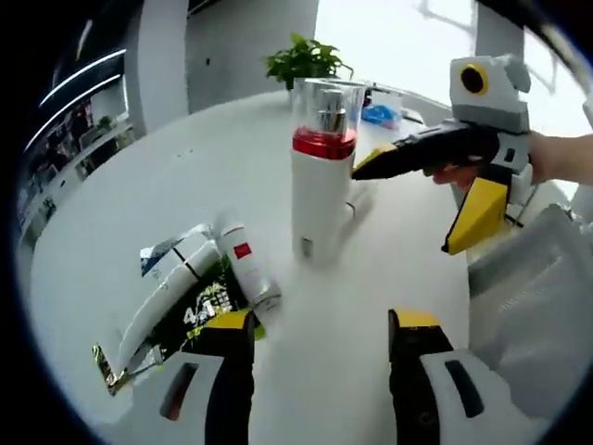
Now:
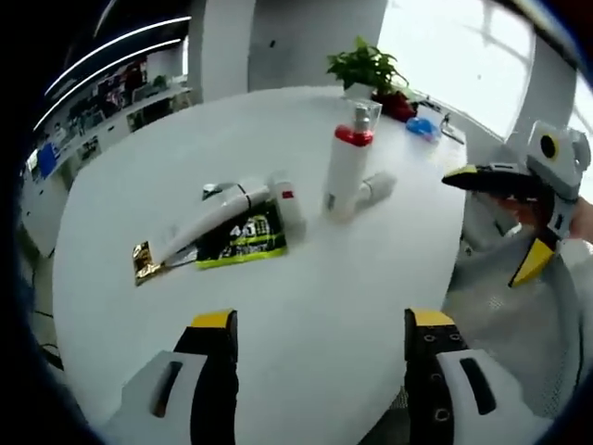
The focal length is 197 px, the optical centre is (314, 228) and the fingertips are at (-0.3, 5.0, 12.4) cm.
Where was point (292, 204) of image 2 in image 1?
[252, 264]
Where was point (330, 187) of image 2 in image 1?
[300, 227]
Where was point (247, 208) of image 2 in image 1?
[195, 279]
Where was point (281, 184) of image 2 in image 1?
[231, 234]
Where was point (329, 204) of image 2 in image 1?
[305, 252]
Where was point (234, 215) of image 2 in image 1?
[182, 294]
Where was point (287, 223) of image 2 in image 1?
[252, 295]
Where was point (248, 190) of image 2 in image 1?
[188, 254]
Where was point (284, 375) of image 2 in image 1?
out of view
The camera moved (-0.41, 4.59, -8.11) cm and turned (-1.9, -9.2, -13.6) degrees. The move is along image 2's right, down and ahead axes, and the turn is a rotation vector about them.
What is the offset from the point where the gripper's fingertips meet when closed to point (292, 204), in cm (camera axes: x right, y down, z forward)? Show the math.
In image 1: (252, 264)
Lens distortion: small
With the camera's turn undone = (252, 264) rotated by (1.9, 9.2, 13.6) degrees = (280, 245)
Shift in y = 245 - 204 = 41 px
Pixels from centre = 245 - 228 = 17 px
Depth = (focal length × move down - pixels from centre × move ahead) / shift = (197 × 4.59 - 17 × (-8.11)) / 41 = (904.23 - (-137.87)) / 41 = 1042.1 / 41 = 25.4 cm
Right of the camera = (x - centre x) × depth / focal length = (292 - 314) × 25.4 / 197 = -2.8 cm
Down from the camera = (y - centre y) × depth / focal length = (204 - 228) × 25.4 / 197 = -3.1 cm
Offset = (right, down, depth) - fingertips = (-2.8, -3.1, 25.4) - (-0.3, 5.0, 12.4) = (-2.5, -8.1, 13.0) cm
Between the fingers? no
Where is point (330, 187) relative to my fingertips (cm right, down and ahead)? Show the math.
In image 1: (300, 227)
Lens distortion: small
With the camera's turn undone = (300, 227) rotated by (1.9, 9.2, 13.6) degrees = (333, 221)
Shift in y = 221 - 187 = 34 px
Pixels from centre = 221 - 228 = -7 px
Depth = (focal length × move down - pixels from centre × move ahead) / shift = (197 × 4.59 - (-7) × (-8.11)) / 34 = (904.23 - 56.77) / 34 = 847.46 / 34 = 24.9 cm
Right of the camera = (x - centre x) × depth / focal length = (330 - 314) × 24.9 / 197 = 2.0 cm
Down from the camera = (y - centre y) × depth / focal length = (187 - 228) × 24.9 / 197 = -5.2 cm
Offset = (right, down, depth) - fingertips = (2.0, -5.2, 24.9) - (-0.3, 5.0, 12.4) = (2.3, -10.2, 12.5) cm
Between the fingers? no
